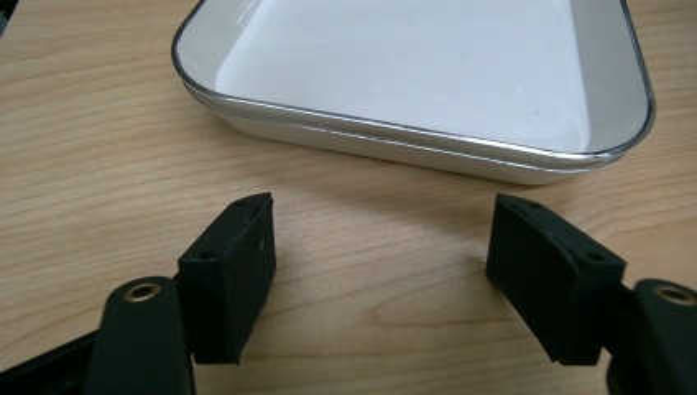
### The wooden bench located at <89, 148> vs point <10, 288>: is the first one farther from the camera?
Yes.

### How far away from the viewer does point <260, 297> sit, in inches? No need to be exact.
3 inches.

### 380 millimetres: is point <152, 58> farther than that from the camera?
No.

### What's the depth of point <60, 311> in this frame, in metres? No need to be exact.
0.11 metres.

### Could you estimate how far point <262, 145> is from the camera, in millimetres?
136 millimetres.

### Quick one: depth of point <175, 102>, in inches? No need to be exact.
6 inches.

